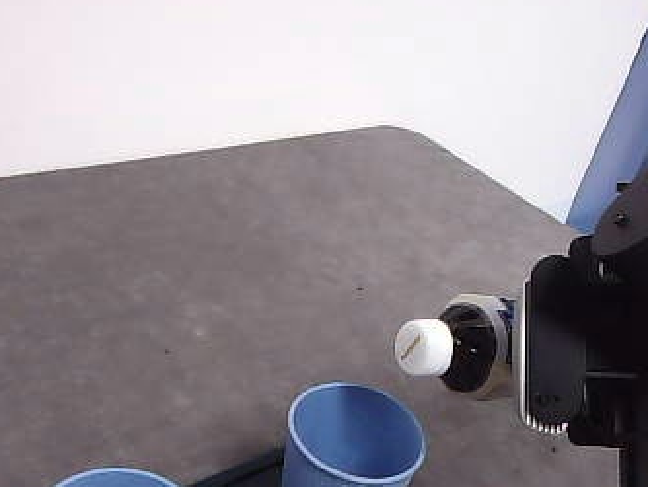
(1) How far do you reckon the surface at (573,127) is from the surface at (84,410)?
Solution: around 50.9 inches
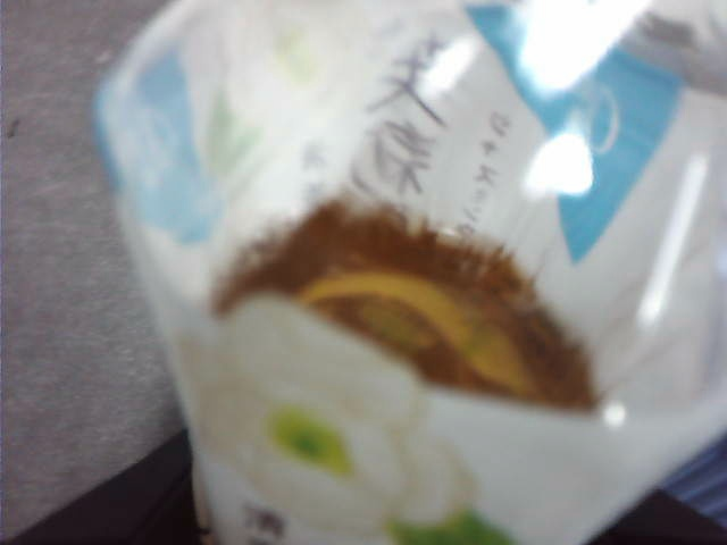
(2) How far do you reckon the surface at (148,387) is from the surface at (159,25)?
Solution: around 6.6 inches
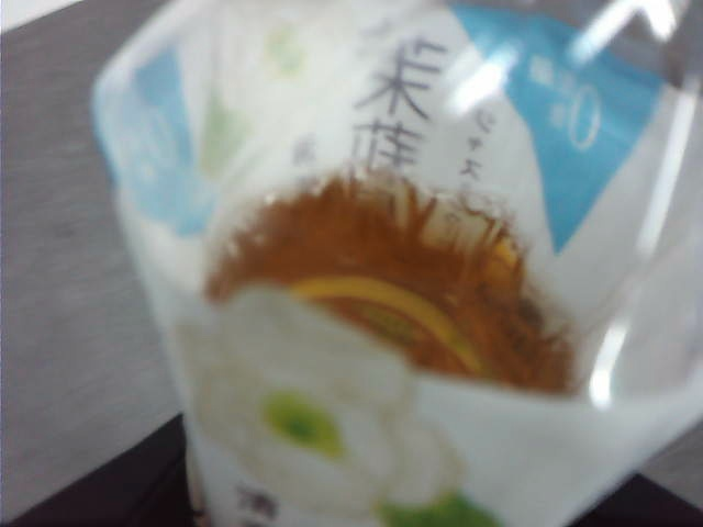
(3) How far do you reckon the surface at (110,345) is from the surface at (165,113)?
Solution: around 7.4 inches
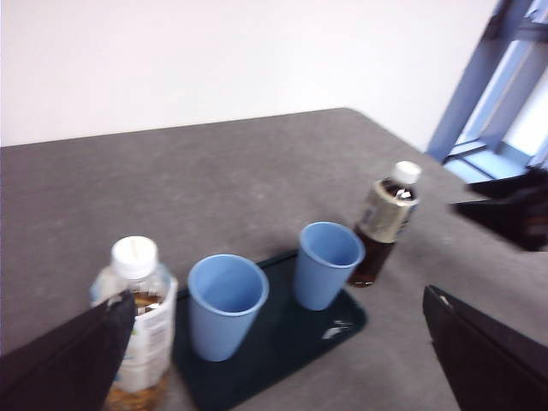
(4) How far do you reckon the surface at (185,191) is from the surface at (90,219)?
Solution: around 6.6 inches
